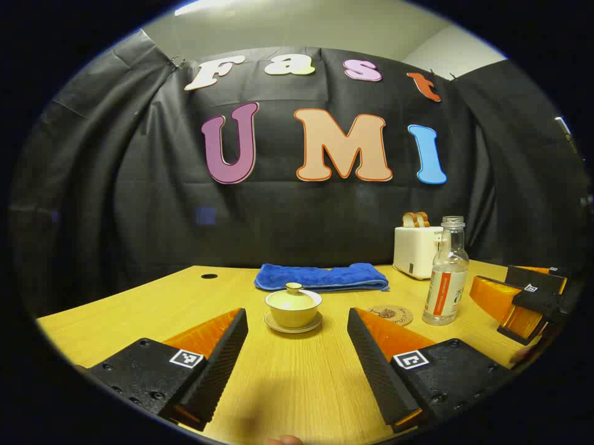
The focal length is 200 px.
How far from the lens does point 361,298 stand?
0.389 metres

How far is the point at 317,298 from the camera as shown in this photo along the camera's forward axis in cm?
28.1

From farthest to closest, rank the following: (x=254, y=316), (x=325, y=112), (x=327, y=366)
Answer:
(x=325, y=112)
(x=254, y=316)
(x=327, y=366)

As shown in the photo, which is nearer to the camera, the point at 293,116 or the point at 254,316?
the point at 254,316

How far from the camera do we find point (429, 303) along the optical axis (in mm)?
235

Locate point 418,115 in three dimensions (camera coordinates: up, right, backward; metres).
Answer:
(0.527, 0.518, -0.610)

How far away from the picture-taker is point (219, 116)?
0.595 meters

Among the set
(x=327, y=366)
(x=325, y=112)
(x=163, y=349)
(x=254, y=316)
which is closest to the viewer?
(x=163, y=349)

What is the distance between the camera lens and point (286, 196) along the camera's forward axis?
2.118ft

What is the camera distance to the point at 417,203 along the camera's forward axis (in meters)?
0.628

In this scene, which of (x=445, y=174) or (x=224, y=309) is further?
(x=445, y=174)

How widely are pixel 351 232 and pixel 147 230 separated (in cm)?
74.8

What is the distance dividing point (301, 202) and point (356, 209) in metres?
0.186

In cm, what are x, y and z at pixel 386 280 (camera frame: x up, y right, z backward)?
(-15.7, 21.5, -42.3)

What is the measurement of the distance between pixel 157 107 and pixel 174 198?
0.509 m

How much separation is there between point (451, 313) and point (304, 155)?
2.031 feet

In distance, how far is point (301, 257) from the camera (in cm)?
68.3

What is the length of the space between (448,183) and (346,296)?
2.151 feet

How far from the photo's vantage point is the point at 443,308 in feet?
0.690

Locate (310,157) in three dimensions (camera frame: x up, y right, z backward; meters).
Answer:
(0.239, 0.042, -0.605)

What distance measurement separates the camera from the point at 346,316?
30.7 centimetres

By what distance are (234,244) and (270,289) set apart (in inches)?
12.37

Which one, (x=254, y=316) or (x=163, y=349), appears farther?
(x=254, y=316)
